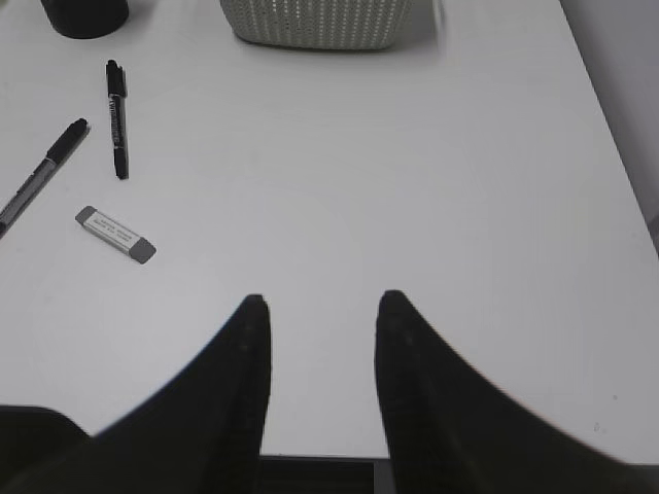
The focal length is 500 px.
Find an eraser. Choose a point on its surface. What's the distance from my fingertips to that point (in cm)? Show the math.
Where the fingertips would meet: pixel (326, 334), depth ≈ 12.1 cm
Eraser: pixel (116, 233), depth ≈ 35.7 cm
Forward = object depth - fingertip depth = 35.7 - 12.1 = 23.6 cm
Right of the fingertips ≈ -15.0 cm
Down from the fingertips ≈ -2.2 cm
Straight-line distance = sqrt(forward^2 + right^2 + down^2) = sqrt(23.6^2 + (-15.0)^2 + (-2.2)^2) = 28.0 cm
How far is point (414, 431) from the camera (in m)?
0.084
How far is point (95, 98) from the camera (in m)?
0.442
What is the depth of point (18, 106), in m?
0.432
